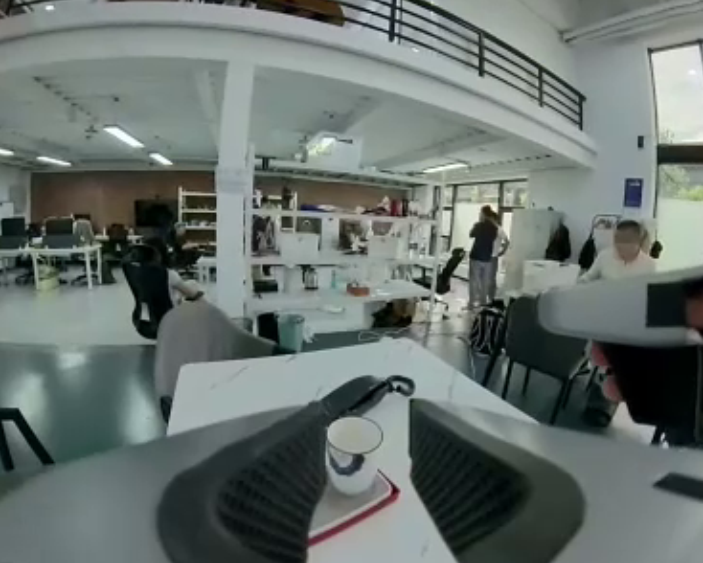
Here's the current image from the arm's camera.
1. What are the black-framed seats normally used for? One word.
Sitting
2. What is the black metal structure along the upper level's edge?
A railing
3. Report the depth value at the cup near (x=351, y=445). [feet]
approx. 1.2 feet
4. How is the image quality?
The image is somewhat soft and low in resolution, with wide-angle distortion.
